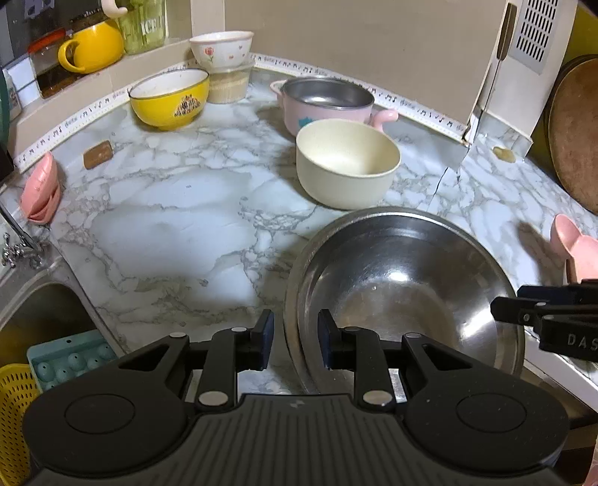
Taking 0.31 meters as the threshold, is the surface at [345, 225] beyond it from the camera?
no
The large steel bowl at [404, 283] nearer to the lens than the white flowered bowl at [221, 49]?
yes
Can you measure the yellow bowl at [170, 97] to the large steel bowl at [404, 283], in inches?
roughly 14.5 inches
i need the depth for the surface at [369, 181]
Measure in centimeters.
roughly 25.0 centimeters
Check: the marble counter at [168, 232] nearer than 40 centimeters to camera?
yes
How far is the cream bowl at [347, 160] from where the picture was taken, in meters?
roughly 0.342 meters
